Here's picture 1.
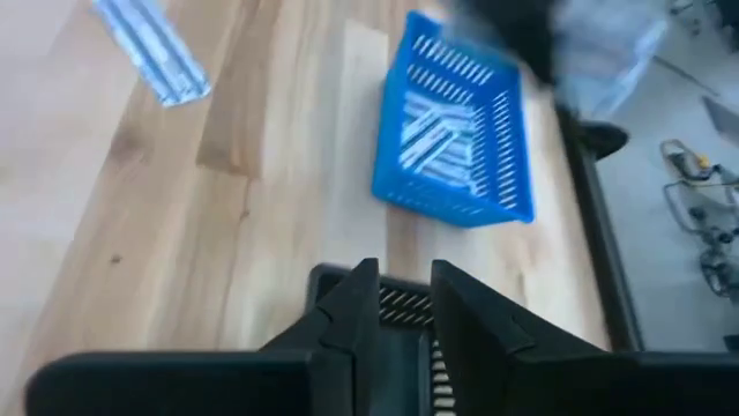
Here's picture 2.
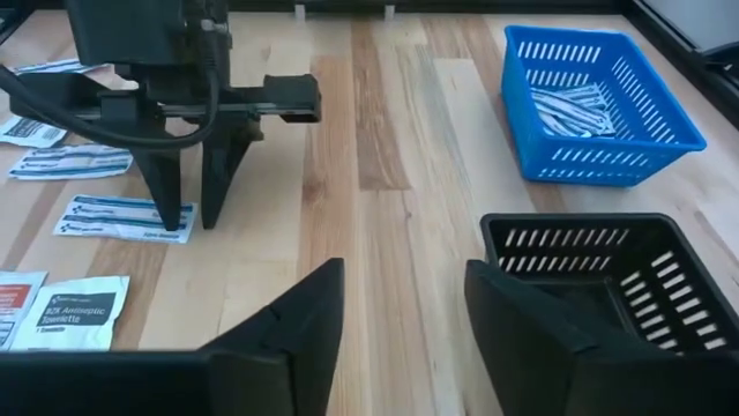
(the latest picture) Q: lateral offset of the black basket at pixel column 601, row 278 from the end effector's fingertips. right by 140 millimetres
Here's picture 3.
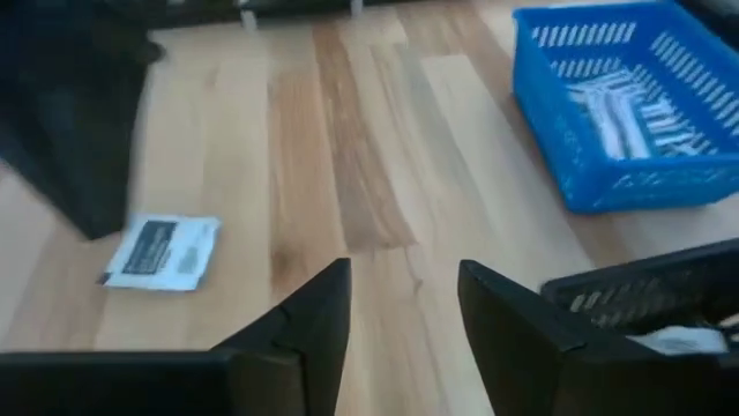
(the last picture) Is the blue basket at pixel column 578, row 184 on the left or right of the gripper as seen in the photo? right
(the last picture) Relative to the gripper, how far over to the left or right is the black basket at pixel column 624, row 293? right by 95 millimetres
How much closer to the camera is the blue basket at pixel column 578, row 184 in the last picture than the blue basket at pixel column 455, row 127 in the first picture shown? 129 millimetres
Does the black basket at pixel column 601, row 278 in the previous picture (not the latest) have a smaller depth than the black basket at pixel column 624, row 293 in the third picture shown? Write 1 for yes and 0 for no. 0
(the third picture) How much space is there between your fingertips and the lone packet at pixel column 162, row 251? 168 millimetres
